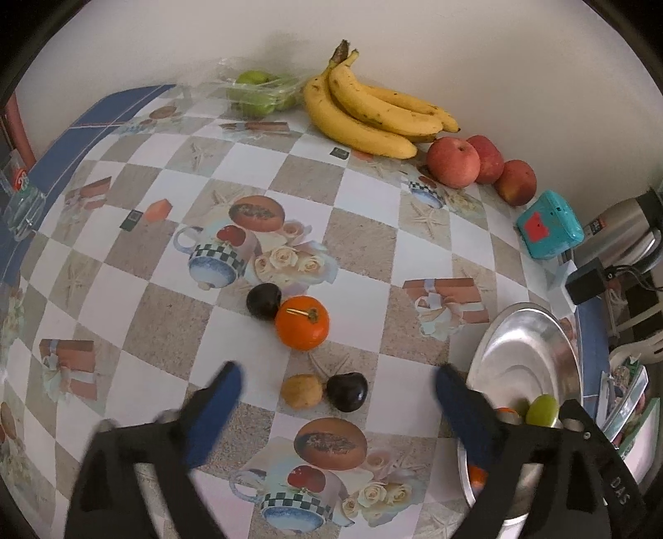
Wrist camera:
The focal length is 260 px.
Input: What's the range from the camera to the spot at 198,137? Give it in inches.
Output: Estimated at 9.3 in.
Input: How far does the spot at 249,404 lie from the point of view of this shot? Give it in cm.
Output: Its depth is about 15.6 cm.
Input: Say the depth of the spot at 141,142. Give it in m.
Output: Its depth is about 0.216 m.
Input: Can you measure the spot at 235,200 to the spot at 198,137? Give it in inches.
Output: Estimated: 5.1 in.
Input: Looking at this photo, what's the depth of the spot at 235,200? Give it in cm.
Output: It's about 21.6 cm away.
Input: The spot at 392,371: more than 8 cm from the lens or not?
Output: yes
